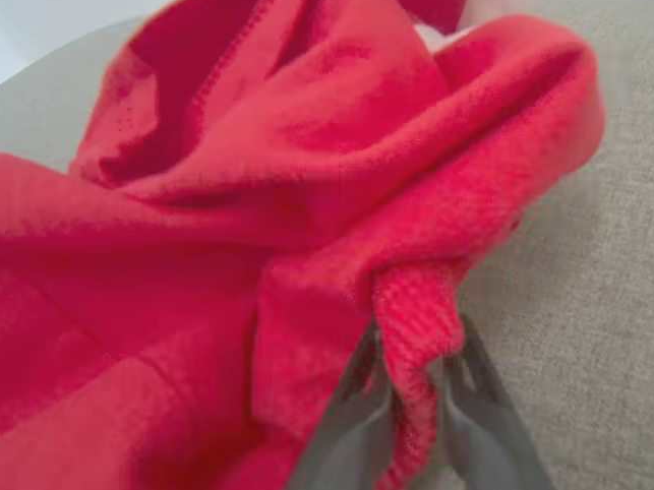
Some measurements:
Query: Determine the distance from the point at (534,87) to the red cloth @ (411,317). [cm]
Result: 4.8 cm
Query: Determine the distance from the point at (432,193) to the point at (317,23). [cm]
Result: 5.3 cm
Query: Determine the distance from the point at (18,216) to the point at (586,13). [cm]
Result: 21.6 cm
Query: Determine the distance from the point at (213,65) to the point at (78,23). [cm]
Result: 83.0 cm
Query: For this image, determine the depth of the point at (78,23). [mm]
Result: 851 mm
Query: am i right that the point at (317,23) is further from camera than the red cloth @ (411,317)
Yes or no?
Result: yes
